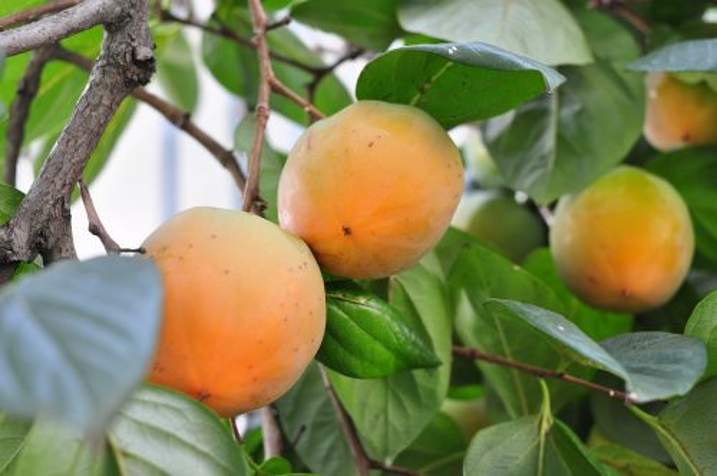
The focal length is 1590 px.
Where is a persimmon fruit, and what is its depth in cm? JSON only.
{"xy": [234, 308], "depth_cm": 52.4}
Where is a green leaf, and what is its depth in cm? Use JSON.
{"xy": [621, 351], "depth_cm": 60.9}
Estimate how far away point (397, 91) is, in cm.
63.2
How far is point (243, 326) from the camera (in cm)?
52.5
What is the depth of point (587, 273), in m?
0.782
